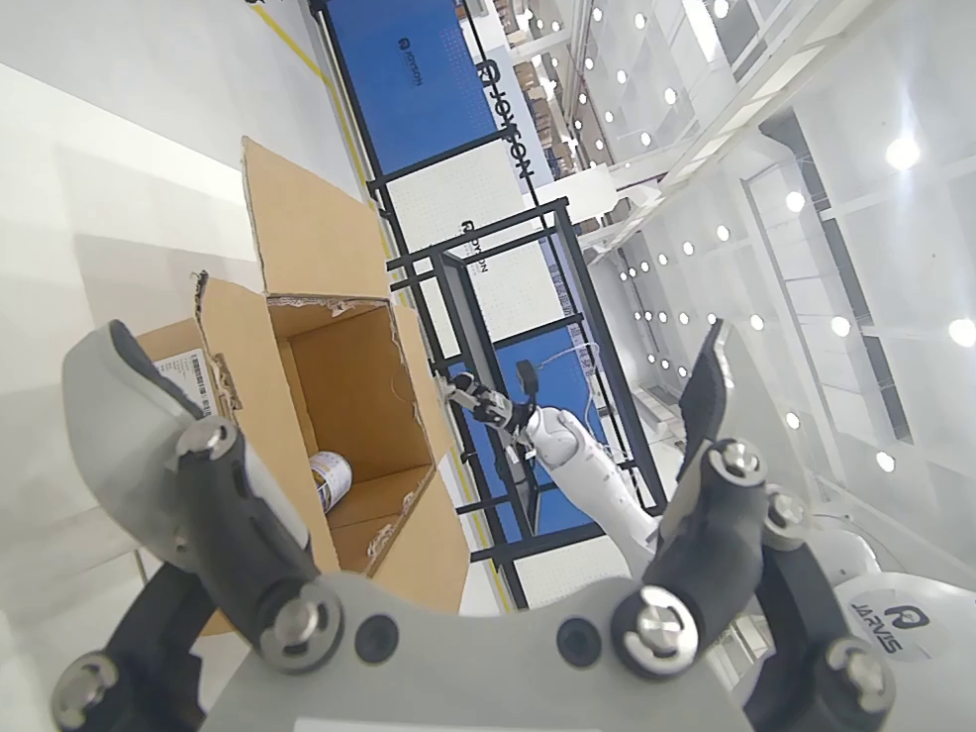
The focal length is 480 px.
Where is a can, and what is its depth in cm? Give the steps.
Pixel: (332, 477)
Edge pixels: (326, 451), (340, 500)
Size in the image = sqrt((340 - 326)^2 + (500 - 451)^2) = 51 px
True size ≈ 5.8 cm
Depth = focal length * true size / size in the image = 480 * 5.8 / 51 = 54.6 cm
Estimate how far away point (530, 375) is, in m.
0.883
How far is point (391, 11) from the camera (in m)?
3.443
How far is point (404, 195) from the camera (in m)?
3.454
